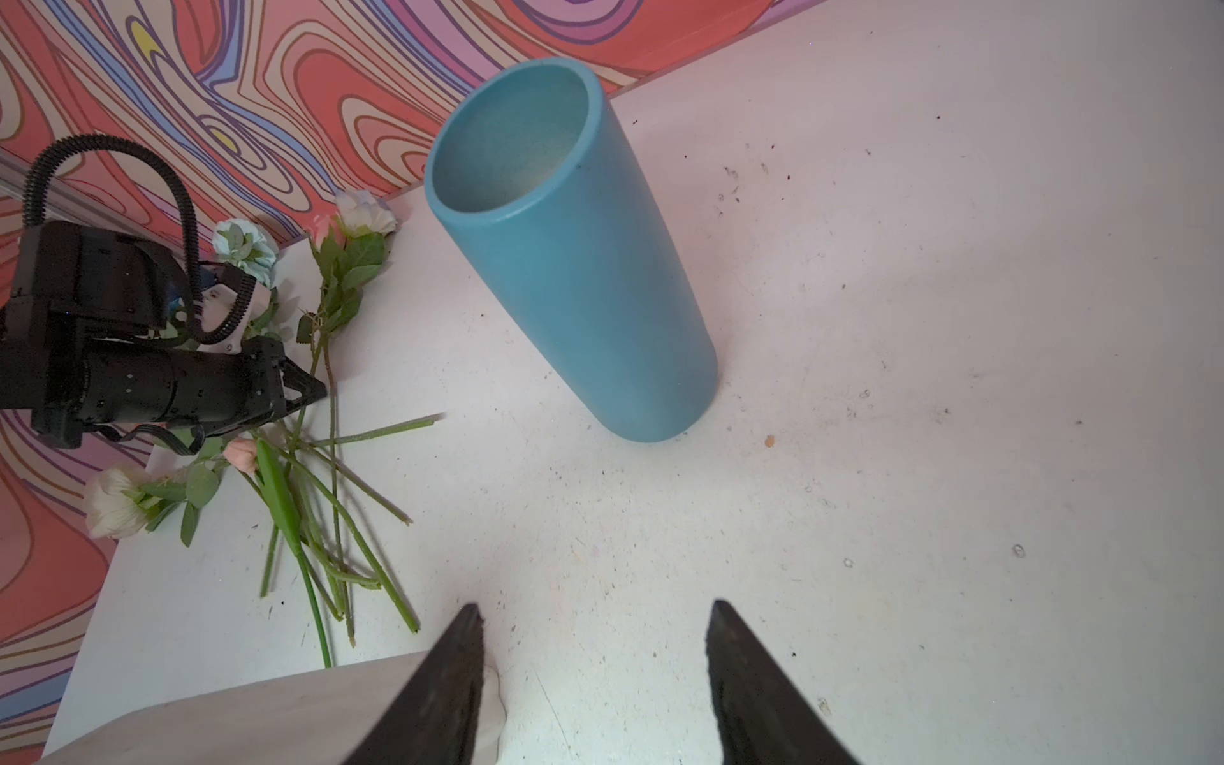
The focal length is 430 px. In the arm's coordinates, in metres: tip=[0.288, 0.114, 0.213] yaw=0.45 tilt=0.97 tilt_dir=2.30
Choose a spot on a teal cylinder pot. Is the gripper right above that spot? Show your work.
Teal cylinder pot: at (537, 192)
Going straight down, the gripper lands at: (716, 615)
Error right in the picture ≈ -0.014 m
Error up in the picture ≈ 0.113 m
Picture right, in the arm's axes = (cos(yaw), sin(yaw)) = (cos(0.45), sin(0.45)) = (0.900, 0.435)
Picture up, in the arm's axes = (-sin(yaw), cos(yaw)) = (-0.435, 0.900)
Move = error right * picture right + error up * picture up = -0.014 * (0.900, 0.435) + 0.113 * (-0.435, 0.900) = (-0.062, 0.096) m
New position = tip + move = (0.288, 0.114) + (-0.062, 0.096) = (0.226, 0.210) m
Length of the move = sqrt((-0.062)^2 + 0.096^2) = 0.114 m
Lined up (within 0.02 m)? 0.114 >= 0.02, so no
